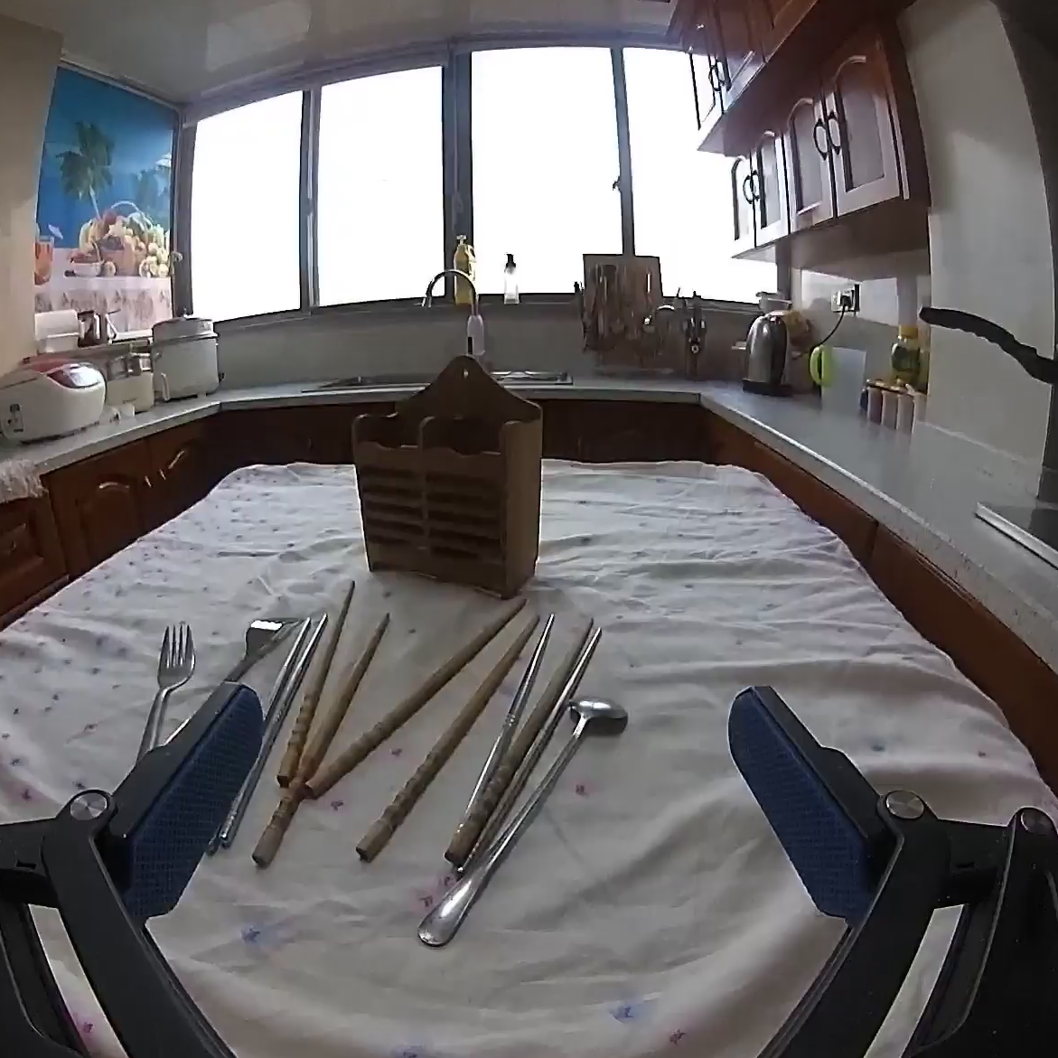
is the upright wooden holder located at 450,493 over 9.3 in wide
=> No
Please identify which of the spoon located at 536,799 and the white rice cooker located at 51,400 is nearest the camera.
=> The spoon
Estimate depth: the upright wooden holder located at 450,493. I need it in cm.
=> 44.2 cm
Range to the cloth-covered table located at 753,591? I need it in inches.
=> 17.0 in
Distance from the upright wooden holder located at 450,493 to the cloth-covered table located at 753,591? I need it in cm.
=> 26.7 cm
